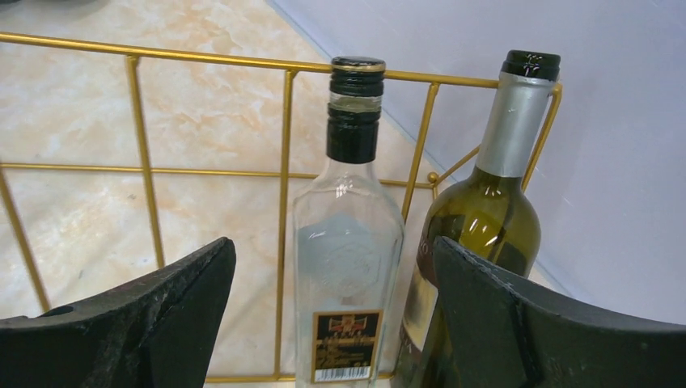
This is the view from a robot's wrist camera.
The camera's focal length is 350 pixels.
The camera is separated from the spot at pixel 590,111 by 25.2 centimeters.
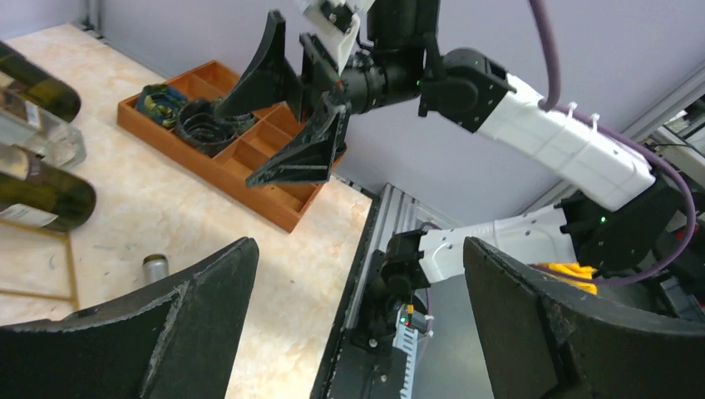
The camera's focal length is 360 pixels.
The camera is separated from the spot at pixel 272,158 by 32.7 centimeters.
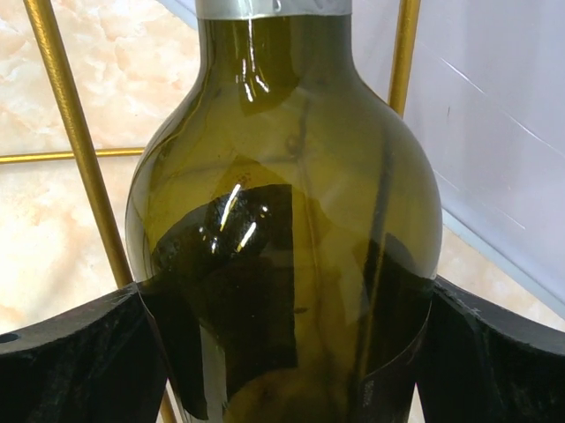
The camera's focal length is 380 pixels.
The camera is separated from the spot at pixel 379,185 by 7.5 centimeters.
